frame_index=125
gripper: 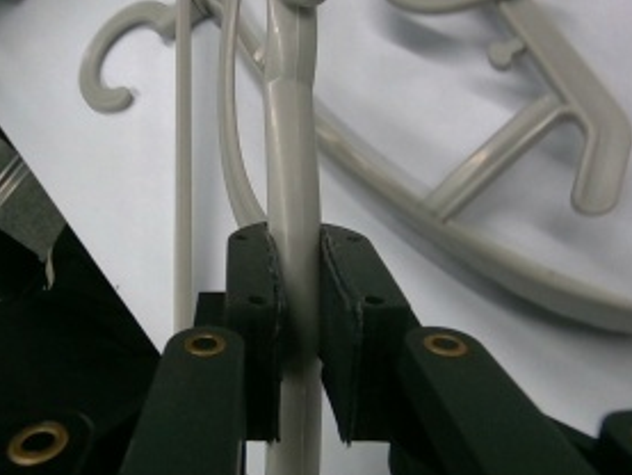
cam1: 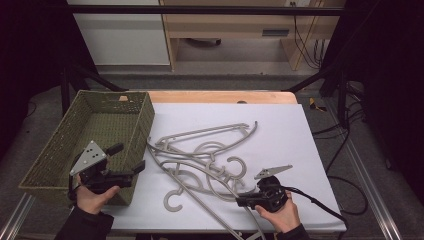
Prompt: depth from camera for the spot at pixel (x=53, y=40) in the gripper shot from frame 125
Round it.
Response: The spot at pixel (x=53, y=40) in the gripper shot from frame 125 is at a depth of 28 cm.

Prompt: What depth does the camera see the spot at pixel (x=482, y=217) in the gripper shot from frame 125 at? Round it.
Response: Along the camera's viewing axis, the spot at pixel (x=482, y=217) in the gripper shot from frame 125 is 16 cm out.

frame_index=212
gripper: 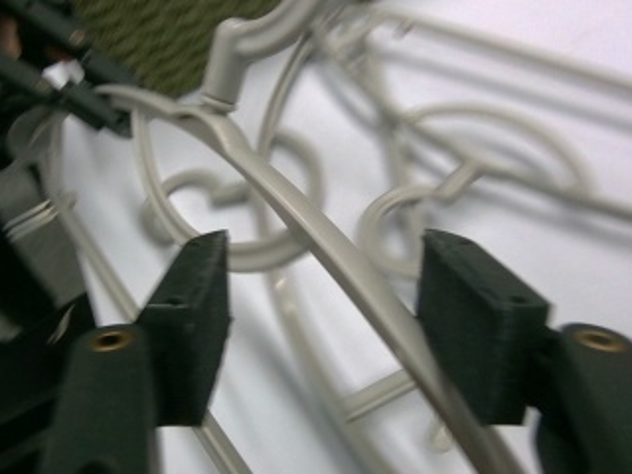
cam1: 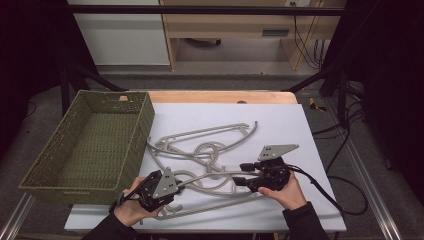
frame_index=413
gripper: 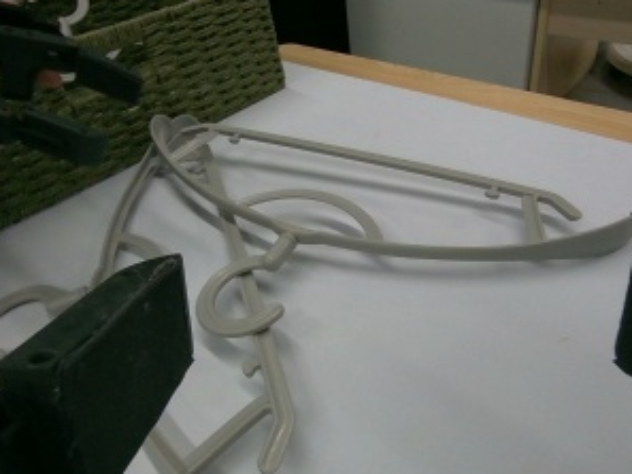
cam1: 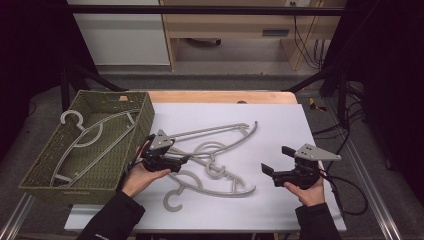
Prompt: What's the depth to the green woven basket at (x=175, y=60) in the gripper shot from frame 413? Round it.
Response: Along the camera's viewing axis, the green woven basket at (x=175, y=60) in the gripper shot from frame 413 is 46 cm out.

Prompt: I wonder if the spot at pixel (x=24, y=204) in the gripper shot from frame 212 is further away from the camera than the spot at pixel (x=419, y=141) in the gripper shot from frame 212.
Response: Yes.

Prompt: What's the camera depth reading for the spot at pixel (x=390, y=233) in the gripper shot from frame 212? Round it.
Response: The z-distance from the camera to the spot at pixel (x=390, y=233) in the gripper shot from frame 212 is 26 cm.

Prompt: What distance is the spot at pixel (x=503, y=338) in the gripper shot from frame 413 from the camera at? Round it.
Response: The spot at pixel (x=503, y=338) in the gripper shot from frame 413 sits 25 cm from the camera.

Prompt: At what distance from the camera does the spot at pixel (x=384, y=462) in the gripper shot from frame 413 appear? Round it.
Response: From where the picture was taken, the spot at pixel (x=384, y=462) in the gripper shot from frame 413 is about 21 cm away.

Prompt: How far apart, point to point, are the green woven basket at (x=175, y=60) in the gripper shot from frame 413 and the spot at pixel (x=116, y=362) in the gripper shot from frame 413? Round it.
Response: The distance separating the green woven basket at (x=175, y=60) in the gripper shot from frame 413 and the spot at pixel (x=116, y=362) in the gripper shot from frame 413 is roughly 45 cm.

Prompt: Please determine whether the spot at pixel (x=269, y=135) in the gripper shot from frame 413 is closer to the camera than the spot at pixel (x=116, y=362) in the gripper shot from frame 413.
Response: No.

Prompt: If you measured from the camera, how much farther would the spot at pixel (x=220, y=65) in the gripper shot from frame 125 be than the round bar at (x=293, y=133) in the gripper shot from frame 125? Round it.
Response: Seen from the camera, the spot at pixel (x=220, y=65) in the gripper shot from frame 125 lies further off than the round bar at (x=293, y=133) in the gripper shot from frame 125 by about 10 cm.

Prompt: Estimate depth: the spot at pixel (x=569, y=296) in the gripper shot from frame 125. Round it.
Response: Relative to the camera, the spot at pixel (x=569, y=296) in the gripper shot from frame 125 sits at a depth of 14 cm.

